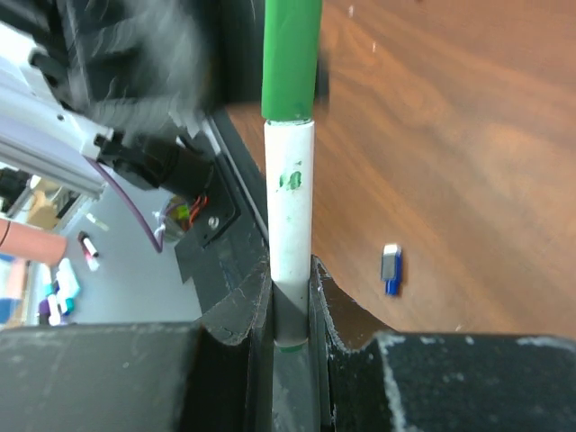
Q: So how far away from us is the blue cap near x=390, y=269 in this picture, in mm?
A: The range from the camera to the blue cap near x=390, y=269 is 278 mm.
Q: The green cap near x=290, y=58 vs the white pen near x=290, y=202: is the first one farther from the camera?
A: No.
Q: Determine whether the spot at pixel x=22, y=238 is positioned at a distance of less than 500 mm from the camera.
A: No.
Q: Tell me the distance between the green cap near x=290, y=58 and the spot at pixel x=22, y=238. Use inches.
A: The green cap near x=290, y=58 and the spot at pixel x=22, y=238 are 31.5 in apart.
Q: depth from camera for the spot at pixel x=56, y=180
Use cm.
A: Along the camera's viewing axis, the spot at pixel x=56, y=180 is 67.5 cm out.
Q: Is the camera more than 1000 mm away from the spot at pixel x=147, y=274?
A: No.
